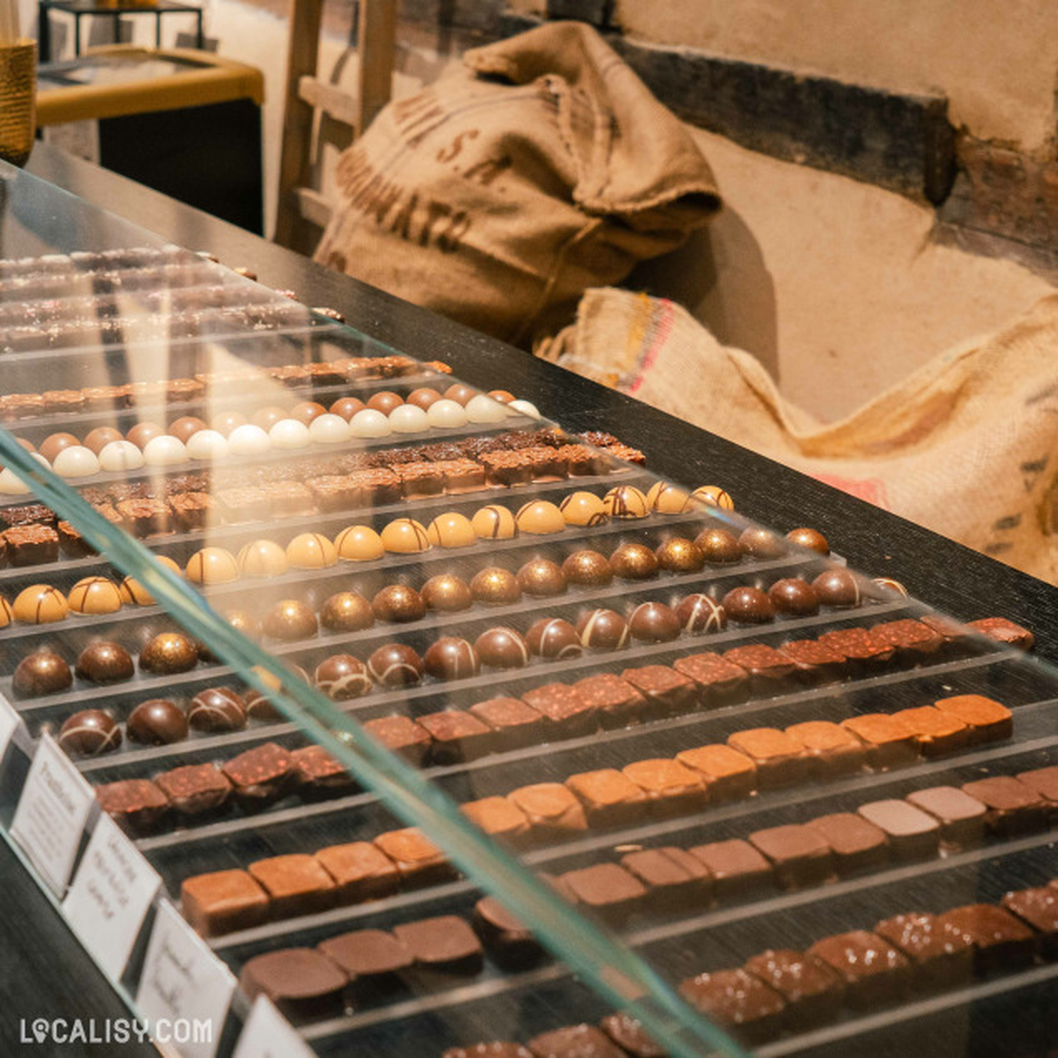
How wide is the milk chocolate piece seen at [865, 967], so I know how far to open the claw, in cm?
About 2 cm
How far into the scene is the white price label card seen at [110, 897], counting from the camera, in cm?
About 73 cm
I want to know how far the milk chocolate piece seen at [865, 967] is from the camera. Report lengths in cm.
About 63 cm
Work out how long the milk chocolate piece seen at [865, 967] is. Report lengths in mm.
About 30 mm
